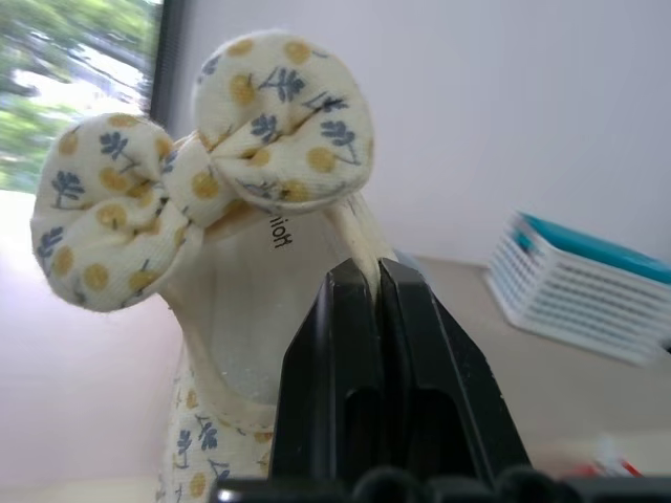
further back: the surface at x=68, y=171 or the surface at x=258, y=292: The surface at x=258, y=292.
estimated depth of the surface at x=404, y=453: 64 millimetres.
the surface at x=389, y=268 depth from viewpoint: 79 millimetres.
